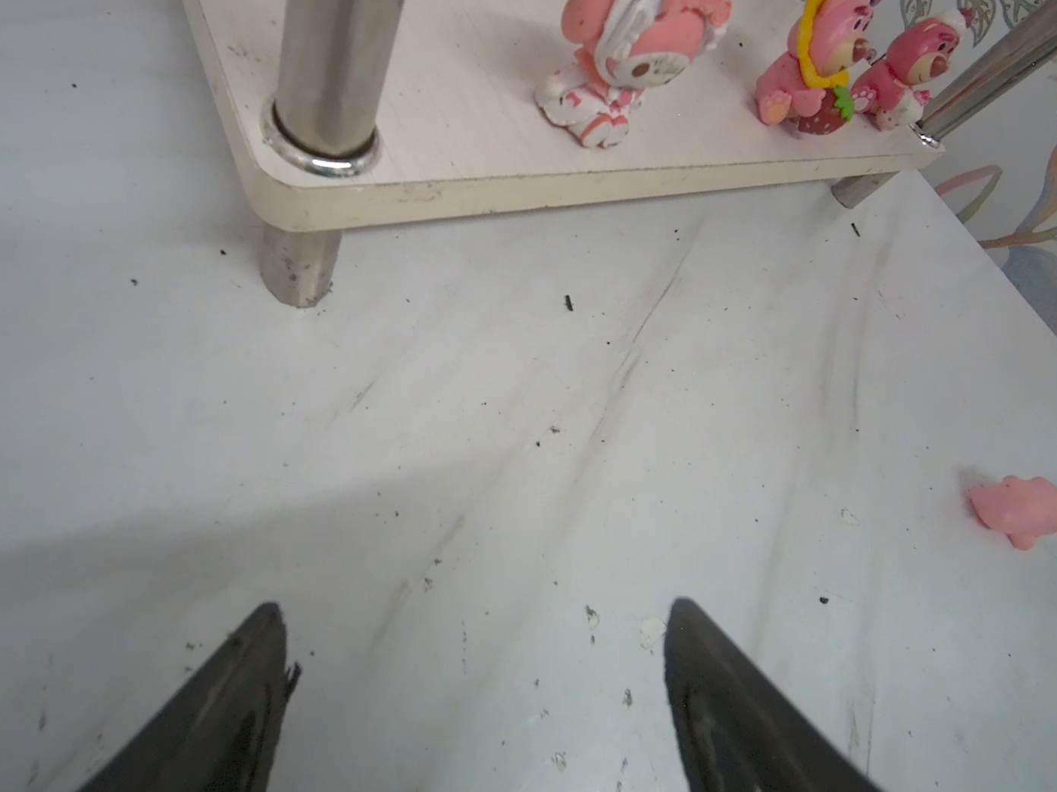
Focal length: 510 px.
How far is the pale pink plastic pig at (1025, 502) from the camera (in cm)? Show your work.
Physical size: about 3.6 cm
Opposite edges: (1018, 477), (1036, 541)
Apparent size = sqrt((1036 - 1018)^2 + (541 - 477)^2) = 66 px
Distance = focal length * physical size / apparent size = 510 * 3.6 / 66 = 27.8 cm
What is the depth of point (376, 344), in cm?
19.0
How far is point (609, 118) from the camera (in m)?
0.179
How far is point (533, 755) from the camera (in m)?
0.147
